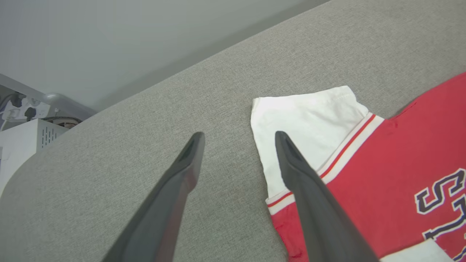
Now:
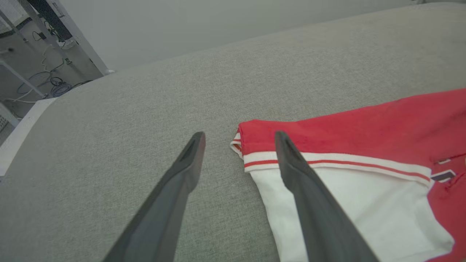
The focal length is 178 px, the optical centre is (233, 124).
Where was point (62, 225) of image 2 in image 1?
out of view
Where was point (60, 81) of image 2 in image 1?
out of view
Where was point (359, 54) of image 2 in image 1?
[400, 91]
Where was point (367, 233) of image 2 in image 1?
out of view
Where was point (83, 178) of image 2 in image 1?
out of view
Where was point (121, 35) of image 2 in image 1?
[46, 50]
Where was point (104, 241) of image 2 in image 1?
out of view
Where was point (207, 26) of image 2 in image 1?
[169, 12]
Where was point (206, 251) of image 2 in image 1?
out of view
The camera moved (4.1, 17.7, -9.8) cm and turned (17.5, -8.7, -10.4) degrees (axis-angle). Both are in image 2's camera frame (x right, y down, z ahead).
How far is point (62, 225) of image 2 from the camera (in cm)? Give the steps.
In image 1: out of view, so can't triangulate
Depth by eye ≈ 17.7 cm
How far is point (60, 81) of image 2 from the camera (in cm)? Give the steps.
In image 1: out of view, so can't triangulate
Depth by eye ≈ 107.0 cm
